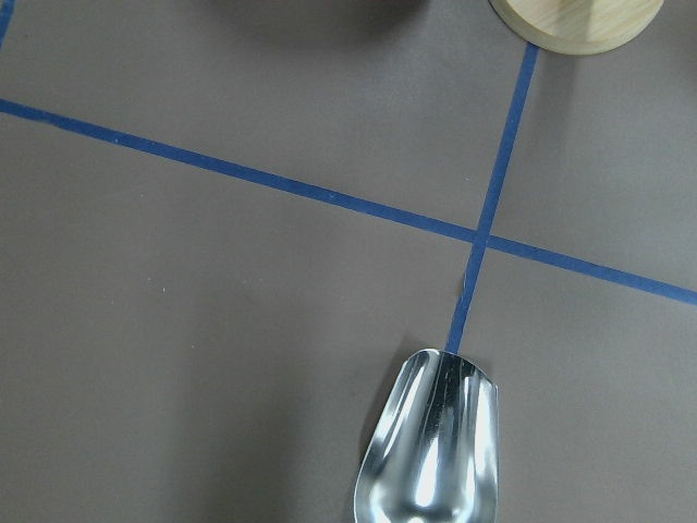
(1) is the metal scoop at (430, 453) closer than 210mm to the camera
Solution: no
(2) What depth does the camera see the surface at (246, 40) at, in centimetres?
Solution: 39.0cm
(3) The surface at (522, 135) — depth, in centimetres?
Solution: 39.0cm
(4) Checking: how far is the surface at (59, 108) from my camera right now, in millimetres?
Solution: 384mm
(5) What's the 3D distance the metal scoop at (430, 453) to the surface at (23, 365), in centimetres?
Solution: 30.4cm
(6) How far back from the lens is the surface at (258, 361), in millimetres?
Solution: 376mm
